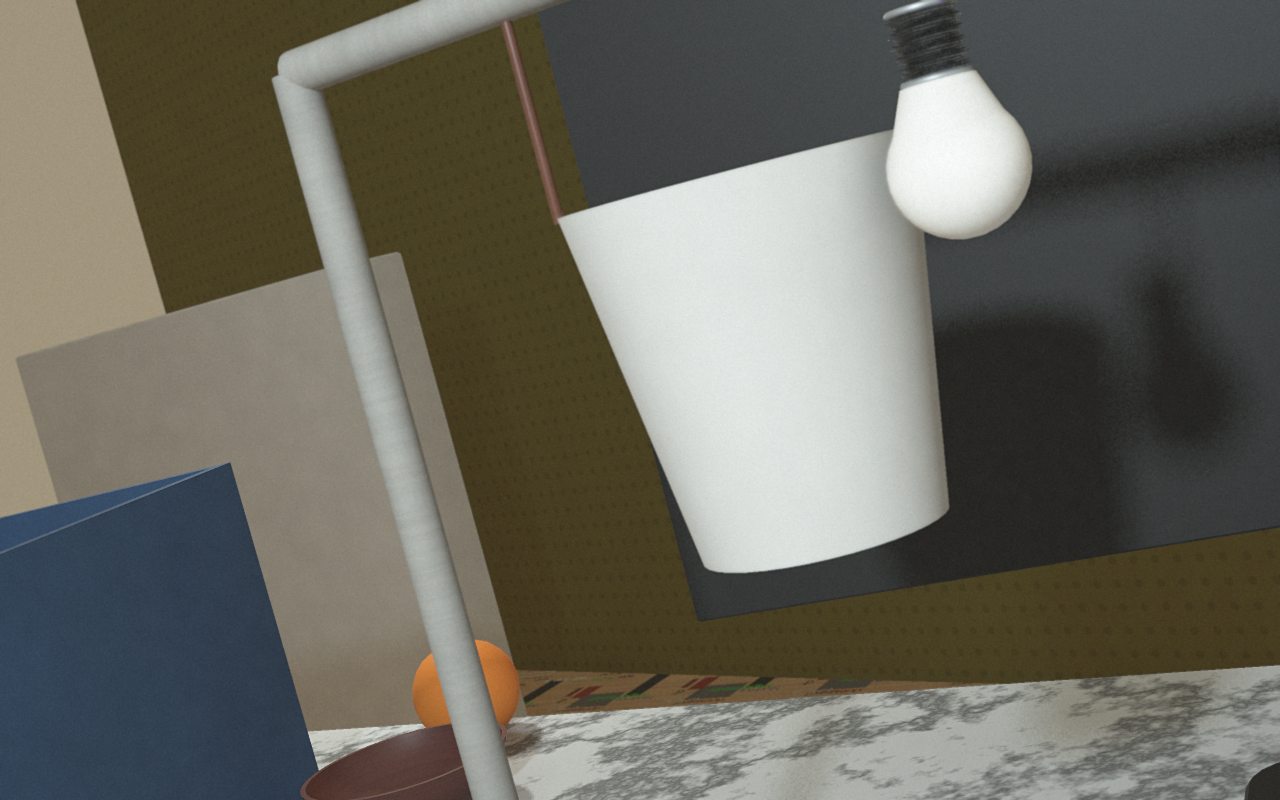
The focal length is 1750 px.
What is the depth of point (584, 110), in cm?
70.5
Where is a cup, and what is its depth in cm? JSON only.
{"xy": [777, 352], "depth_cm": 39.8}
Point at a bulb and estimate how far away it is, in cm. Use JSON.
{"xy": [950, 132], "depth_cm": 37.3}
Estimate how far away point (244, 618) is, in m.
1.054
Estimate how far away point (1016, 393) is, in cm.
66.2
